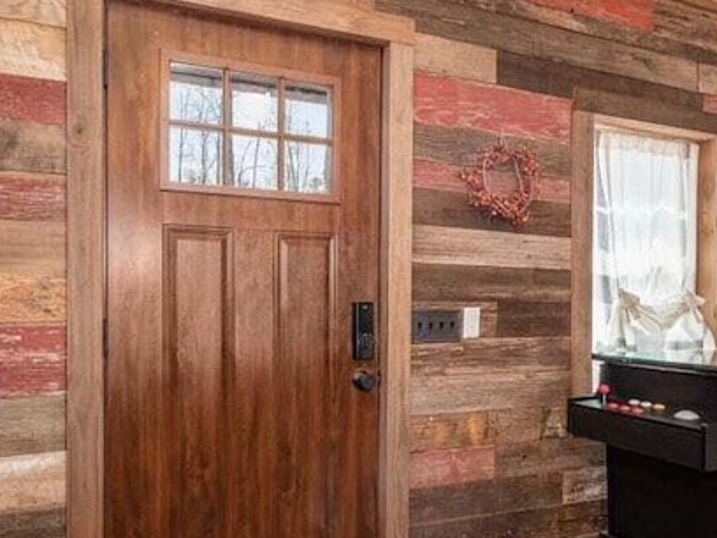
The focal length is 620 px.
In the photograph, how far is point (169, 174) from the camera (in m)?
2.07

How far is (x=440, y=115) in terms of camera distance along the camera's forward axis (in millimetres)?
2487

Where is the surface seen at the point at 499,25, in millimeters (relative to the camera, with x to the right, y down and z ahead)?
(568, -982, 2638)

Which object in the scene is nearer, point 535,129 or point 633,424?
point 633,424

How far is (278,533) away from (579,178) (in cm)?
194

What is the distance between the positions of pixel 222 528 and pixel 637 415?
1481 mm

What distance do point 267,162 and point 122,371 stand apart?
0.88 meters

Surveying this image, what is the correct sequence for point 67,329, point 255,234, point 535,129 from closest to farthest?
point 67,329
point 255,234
point 535,129

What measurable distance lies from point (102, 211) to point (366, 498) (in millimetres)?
1406

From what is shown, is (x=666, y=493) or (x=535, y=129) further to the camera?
(x=535, y=129)

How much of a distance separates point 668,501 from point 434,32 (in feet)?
6.44

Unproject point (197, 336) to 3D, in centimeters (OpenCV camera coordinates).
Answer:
(-56, 23, 208)

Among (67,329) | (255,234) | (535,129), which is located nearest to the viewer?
(67,329)

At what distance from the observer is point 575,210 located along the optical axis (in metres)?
2.77

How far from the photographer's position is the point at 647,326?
2995 mm

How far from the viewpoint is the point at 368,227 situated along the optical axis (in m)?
2.36

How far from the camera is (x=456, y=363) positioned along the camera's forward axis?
8.08ft

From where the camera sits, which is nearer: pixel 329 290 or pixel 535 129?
pixel 329 290

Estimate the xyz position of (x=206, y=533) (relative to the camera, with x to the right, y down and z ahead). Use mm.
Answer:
(-531, 923, 2051)

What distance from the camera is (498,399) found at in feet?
8.37

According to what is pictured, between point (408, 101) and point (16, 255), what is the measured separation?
58.4 inches

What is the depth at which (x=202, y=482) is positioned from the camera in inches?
80.9

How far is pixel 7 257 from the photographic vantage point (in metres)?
1.78
